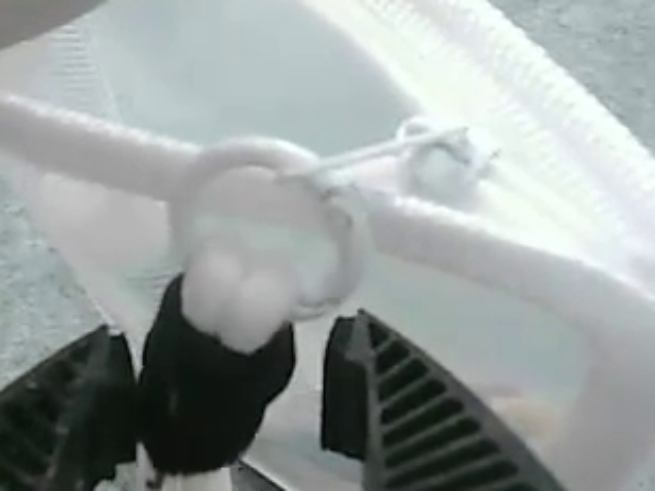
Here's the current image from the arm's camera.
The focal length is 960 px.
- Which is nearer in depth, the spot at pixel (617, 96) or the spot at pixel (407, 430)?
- The spot at pixel (407, 430).
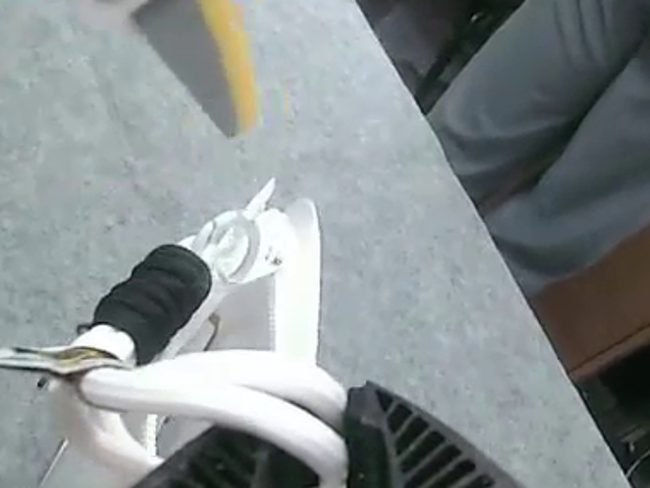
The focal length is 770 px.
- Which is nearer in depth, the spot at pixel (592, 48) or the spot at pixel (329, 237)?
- The spot at pixel (329, 237).
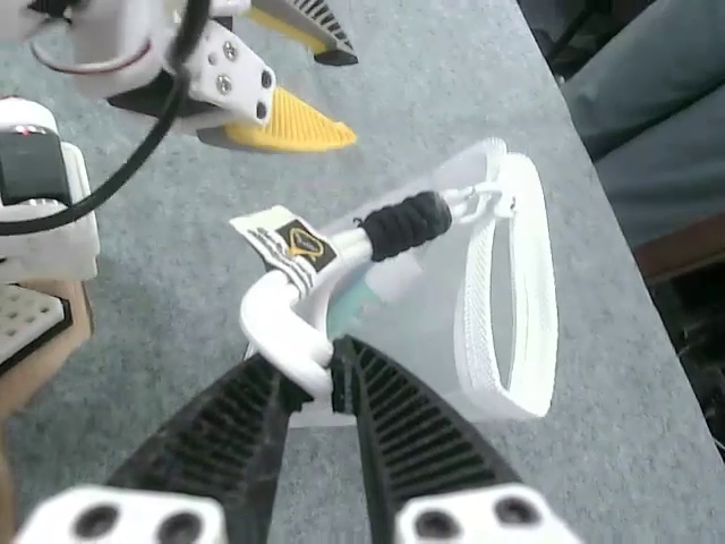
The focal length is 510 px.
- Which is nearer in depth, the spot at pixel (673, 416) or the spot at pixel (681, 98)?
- The spot at pixel (673, 416).
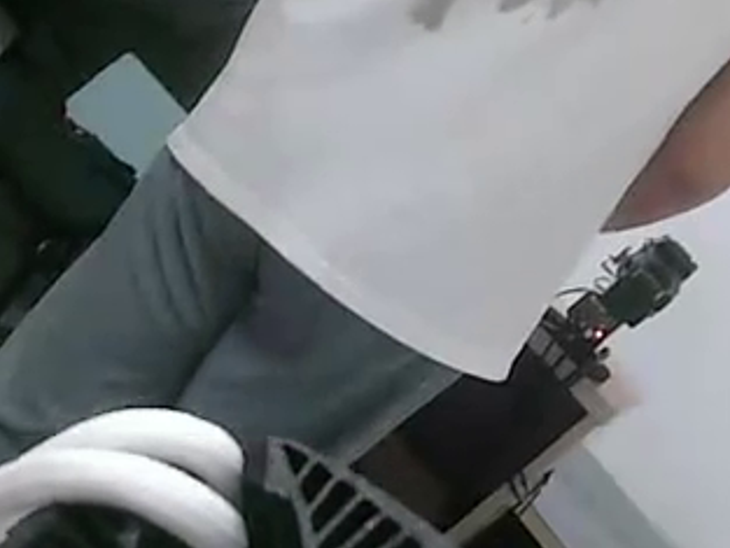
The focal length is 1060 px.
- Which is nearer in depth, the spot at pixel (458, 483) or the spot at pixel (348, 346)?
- The spot at pixel (348, 346).
